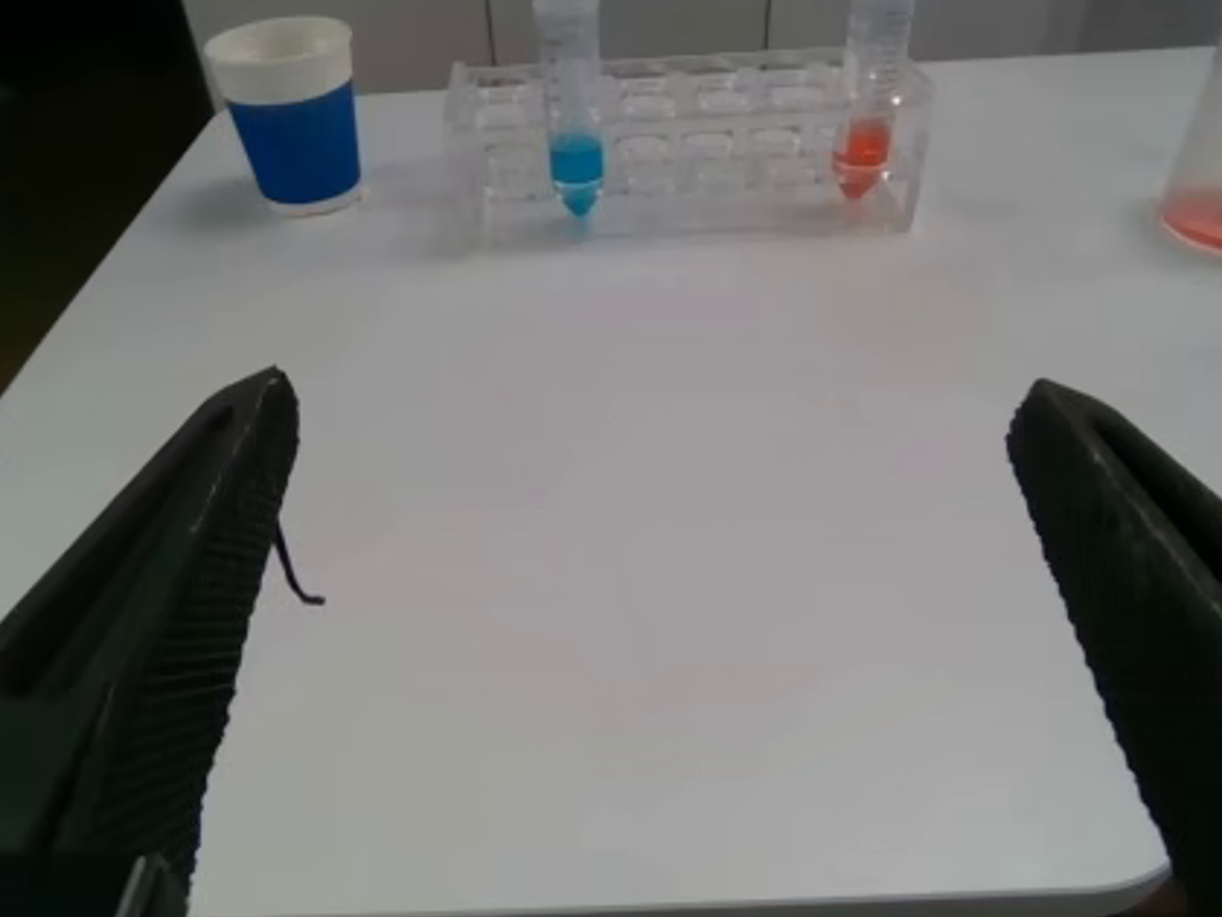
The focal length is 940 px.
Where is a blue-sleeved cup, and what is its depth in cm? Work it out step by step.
Location: (274, 59)
Edge pixels: (276, 18), (289, 213)
Size in pixels = √((289 - 276)² + (213 - 18)²) = 195 px
Real size ≈ 10.8 cm
Depth = focal length × real size / size in pixels = 940 × 10.8 / 195 = 52.1 cm
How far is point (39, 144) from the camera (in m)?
2.625
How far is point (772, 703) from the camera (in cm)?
28.4
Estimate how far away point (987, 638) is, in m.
0.297
